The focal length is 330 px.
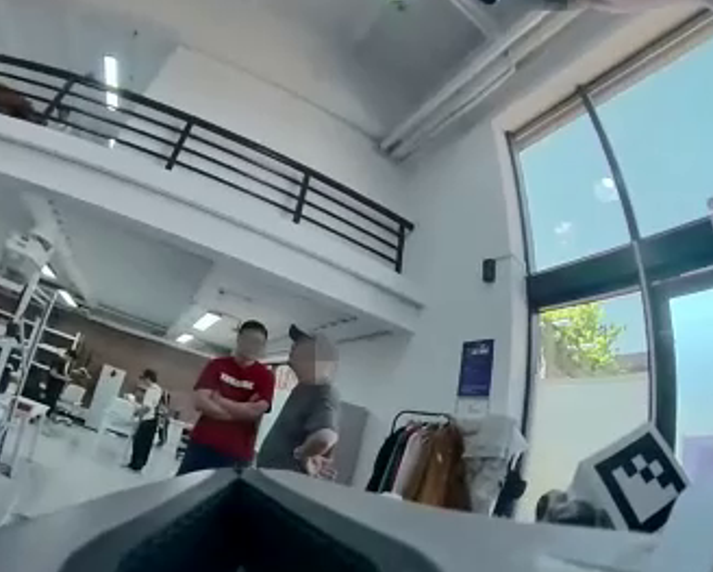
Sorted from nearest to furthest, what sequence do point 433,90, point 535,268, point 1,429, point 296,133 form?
point 1,429 < point 535,268 < point 296,133 < point 433,90

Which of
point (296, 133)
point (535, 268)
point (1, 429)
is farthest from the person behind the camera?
point (296, 133)

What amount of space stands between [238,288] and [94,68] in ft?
15.993

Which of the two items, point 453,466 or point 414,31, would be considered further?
point 414,31

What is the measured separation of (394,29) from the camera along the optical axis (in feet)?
12.264

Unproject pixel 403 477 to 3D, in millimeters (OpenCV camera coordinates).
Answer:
(365, 1216, 2029)

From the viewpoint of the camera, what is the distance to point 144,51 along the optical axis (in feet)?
12.822

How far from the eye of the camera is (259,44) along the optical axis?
10.984ft

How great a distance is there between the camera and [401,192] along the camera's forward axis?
13.569ft

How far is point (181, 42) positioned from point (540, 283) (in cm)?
422.8

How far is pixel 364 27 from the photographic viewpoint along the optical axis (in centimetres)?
373.8

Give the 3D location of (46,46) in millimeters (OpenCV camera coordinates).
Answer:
(-4684, -4344, 3247)

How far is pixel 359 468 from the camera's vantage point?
300.9cm

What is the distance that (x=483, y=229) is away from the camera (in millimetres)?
3071

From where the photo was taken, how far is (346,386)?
3723mm

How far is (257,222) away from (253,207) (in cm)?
13.4

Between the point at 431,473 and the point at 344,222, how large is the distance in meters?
2.342

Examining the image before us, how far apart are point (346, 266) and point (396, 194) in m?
1.601

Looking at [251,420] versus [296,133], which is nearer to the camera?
[251,420]

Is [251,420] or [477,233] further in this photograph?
[477,233]

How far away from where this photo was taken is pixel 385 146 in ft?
13.485

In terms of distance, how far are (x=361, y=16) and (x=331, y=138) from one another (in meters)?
1.663

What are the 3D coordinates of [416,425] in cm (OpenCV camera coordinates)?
(46.9, 98.7, 237.0)
